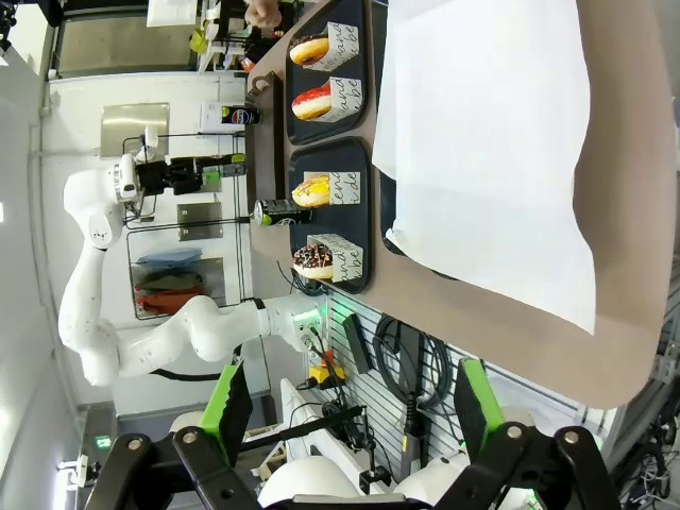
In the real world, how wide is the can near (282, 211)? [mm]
51 mm
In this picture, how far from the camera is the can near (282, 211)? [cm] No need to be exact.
75 cm
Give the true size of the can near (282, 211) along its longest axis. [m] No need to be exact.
0.12 m
